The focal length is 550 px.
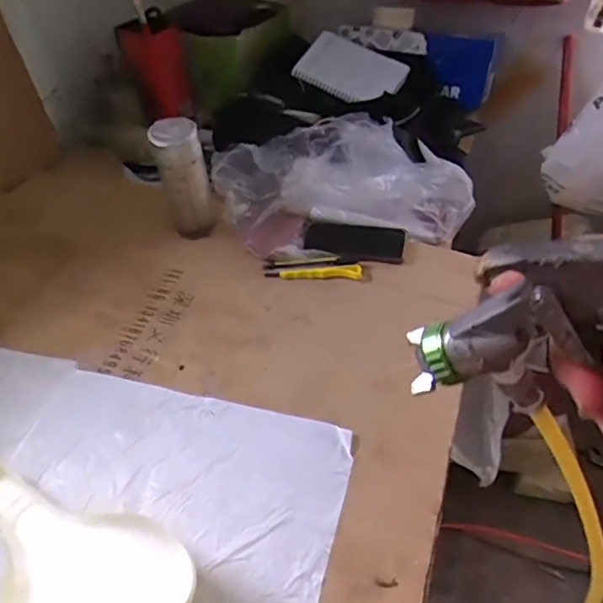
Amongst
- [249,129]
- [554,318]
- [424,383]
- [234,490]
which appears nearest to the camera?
[554,318]

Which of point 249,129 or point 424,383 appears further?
point 249,129

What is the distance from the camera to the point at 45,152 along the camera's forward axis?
1.105 metres

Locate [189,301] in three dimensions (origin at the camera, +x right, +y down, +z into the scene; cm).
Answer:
(-17.2, 0.1, 85.0)

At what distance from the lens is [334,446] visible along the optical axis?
654 millimetres

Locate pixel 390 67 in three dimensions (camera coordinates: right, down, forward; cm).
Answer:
(19.4, -51.1, 121.3)

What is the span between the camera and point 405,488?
62.7 cm

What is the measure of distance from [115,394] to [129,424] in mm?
53

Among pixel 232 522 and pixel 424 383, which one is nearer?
pixel 424 383

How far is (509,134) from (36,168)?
43.71 inches

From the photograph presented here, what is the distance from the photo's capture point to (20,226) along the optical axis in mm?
1002

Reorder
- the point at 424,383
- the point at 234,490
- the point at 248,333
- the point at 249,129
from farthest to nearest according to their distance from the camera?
the point at 249,129 > the point at 248,333 > the point at 234,490 > the point at 424,383

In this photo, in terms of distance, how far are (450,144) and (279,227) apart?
476 millimetres

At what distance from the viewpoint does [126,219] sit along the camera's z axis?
103.2cm

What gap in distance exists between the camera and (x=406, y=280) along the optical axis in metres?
0.852

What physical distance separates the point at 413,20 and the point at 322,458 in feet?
4.062

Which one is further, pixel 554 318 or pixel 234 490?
pixel 234 490

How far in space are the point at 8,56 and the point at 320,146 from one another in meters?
0.590

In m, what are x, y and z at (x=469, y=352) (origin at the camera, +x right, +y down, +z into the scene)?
(0.074, 0.022, 0.244)

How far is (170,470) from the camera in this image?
2.133ft

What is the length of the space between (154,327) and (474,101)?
3.345 ft

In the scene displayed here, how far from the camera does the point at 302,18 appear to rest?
167.8 centimetres

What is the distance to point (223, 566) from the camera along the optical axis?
0.571m
